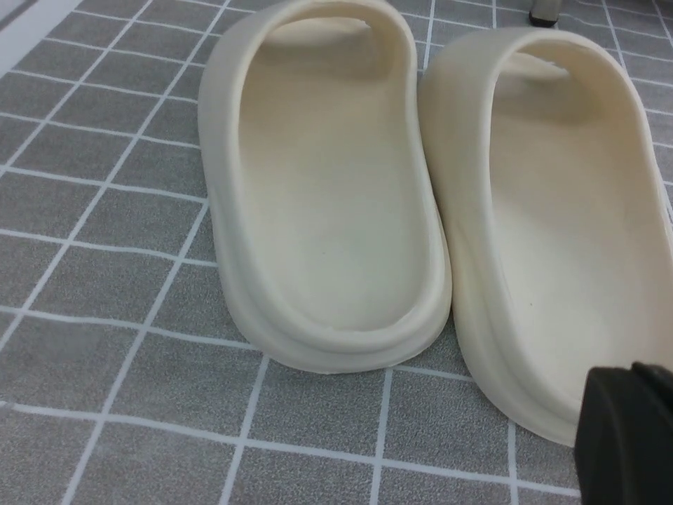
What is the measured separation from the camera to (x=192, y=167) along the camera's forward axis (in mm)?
321

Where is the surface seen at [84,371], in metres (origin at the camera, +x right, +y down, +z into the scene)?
(-0.090, 0.043, 0.235)

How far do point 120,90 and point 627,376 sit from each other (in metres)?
0.328

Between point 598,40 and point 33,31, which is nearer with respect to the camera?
point 33,31

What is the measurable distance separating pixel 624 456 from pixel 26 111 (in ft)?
1.112

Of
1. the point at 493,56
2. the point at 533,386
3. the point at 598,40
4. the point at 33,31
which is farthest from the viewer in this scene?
the point at 598,40

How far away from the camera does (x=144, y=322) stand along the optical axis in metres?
0.252

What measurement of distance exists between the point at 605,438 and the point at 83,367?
0.192m

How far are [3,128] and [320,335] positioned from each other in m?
0.215

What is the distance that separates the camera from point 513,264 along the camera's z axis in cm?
26.2

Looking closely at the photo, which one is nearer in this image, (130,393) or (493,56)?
(130,393)

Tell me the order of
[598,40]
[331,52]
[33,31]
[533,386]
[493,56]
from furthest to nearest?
[598,40] → [33,31] → [331,52] → [493,56] → [533,386]

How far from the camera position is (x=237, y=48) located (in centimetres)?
27.6

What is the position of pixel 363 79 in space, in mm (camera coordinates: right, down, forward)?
(13, -85, 311)

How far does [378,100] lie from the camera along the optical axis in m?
0.306

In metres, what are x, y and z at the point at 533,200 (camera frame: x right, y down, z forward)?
(0.093, -0.024, 0.294)

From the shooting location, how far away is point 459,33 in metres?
0.453

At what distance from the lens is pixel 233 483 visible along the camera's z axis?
0.208m

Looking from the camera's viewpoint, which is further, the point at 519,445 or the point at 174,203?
the point at 174,203

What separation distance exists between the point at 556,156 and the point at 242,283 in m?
0.174

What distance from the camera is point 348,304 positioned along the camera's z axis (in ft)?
0.782

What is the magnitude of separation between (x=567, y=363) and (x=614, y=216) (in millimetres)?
89

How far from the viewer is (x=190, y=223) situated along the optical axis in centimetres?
29.2
